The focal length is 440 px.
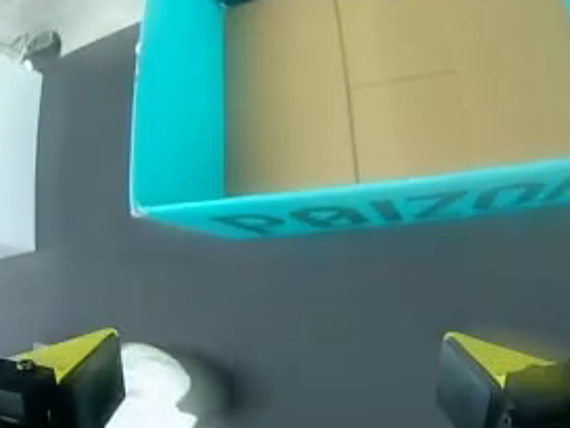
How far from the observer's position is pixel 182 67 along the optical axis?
395 millimetres

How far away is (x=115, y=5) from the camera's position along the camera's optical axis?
1.697m

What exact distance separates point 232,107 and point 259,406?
1.042 ft

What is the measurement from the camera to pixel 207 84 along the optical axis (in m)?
0.442

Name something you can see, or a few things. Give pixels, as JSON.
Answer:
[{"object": "teal shoebox", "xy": [406, 199]}]

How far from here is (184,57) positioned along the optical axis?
400 mm

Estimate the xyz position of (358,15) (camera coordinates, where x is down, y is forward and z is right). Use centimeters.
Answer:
(-21.2, 43.6, 7.9)

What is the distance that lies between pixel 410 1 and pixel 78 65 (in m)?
0.480

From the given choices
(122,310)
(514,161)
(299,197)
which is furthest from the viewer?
(122,310)

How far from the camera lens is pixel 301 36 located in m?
0.455

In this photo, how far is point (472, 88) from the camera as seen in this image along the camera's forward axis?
1.264ft

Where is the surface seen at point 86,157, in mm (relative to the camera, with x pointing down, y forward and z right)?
(-73, 551, -268)

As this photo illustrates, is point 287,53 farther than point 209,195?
Yes

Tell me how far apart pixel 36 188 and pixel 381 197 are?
0.529m

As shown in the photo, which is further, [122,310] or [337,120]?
[122,310]

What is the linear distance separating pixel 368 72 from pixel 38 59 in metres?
1.941

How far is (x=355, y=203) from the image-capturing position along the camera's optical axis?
29.7 cm

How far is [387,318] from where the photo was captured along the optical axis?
1.286ft
